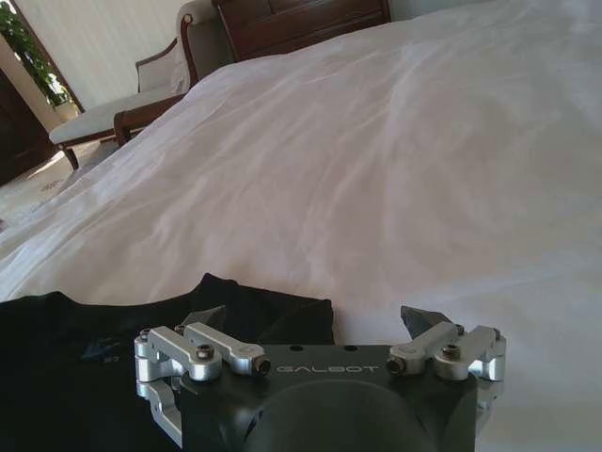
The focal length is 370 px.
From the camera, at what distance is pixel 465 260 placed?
26.0 centimetres

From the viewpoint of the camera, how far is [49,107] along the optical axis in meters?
4.485

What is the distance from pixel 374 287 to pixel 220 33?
3094mm

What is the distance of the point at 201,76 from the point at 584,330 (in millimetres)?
2889

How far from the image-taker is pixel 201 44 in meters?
2.650

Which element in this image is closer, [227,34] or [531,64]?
[531,64]

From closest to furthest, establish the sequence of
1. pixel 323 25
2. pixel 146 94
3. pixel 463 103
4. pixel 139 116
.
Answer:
pixel 463 103 < pixel 139 116 < pixel 323 25 < pixel 146 94

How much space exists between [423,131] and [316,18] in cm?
244.0

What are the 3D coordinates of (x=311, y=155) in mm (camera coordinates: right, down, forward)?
(19, -93, 466)

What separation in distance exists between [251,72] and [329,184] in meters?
0.764

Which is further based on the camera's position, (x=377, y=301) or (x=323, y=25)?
(x=323, y=25)

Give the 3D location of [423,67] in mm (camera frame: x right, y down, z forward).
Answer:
(204, -261, 590)

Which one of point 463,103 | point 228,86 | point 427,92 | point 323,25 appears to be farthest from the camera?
point 323,25

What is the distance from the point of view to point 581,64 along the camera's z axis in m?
0.427

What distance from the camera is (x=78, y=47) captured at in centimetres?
353.4

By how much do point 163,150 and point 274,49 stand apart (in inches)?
90.12

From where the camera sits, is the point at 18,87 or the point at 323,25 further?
the point at 18,87

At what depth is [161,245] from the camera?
407mm

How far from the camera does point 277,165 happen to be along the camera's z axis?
476 mm

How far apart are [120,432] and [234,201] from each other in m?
0.260

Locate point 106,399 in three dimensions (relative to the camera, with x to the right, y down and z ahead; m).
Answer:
(-0.134, 0.120, 0.257)

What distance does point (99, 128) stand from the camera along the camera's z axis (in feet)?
10.185

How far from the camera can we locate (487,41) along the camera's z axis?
59.3cm
